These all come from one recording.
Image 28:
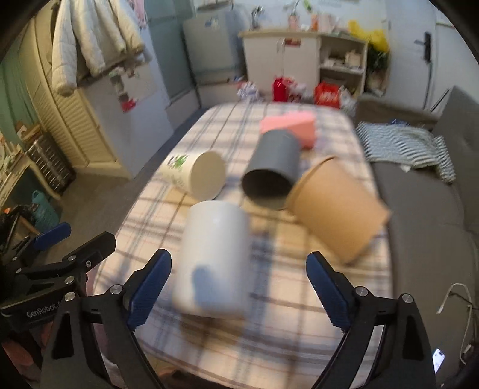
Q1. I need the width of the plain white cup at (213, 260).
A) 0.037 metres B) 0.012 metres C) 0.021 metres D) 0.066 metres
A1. D

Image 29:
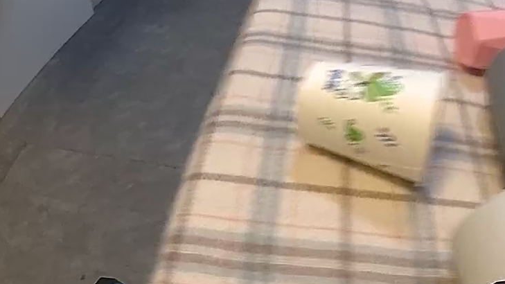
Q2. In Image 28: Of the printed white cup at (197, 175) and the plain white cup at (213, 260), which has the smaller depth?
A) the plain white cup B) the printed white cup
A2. A

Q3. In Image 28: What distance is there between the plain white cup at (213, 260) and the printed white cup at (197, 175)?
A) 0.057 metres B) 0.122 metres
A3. B

